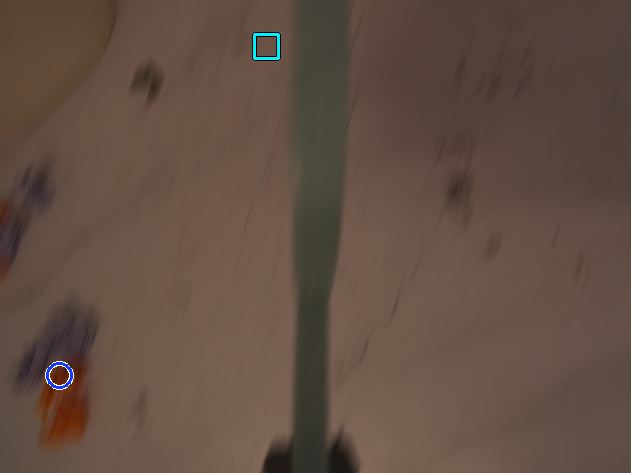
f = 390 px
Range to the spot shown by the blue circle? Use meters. About 0.315 m from the camera.
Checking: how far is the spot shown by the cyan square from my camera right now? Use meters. Somewhere near 0.279 m.
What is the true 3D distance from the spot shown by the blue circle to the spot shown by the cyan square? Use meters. roughly 0.298 m
